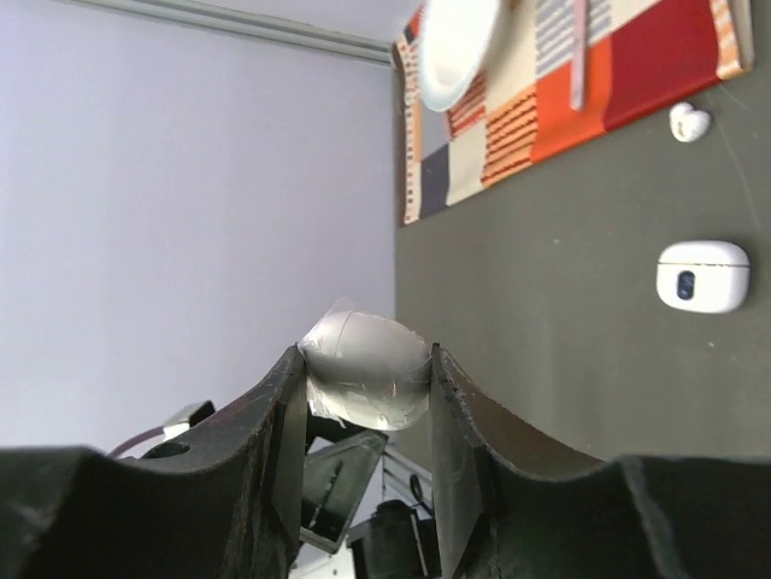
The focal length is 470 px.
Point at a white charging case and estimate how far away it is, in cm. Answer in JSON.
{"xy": [702, 276], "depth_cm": 28.6}
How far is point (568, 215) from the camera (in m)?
0.43
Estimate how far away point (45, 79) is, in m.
0.70
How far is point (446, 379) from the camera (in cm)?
11.4
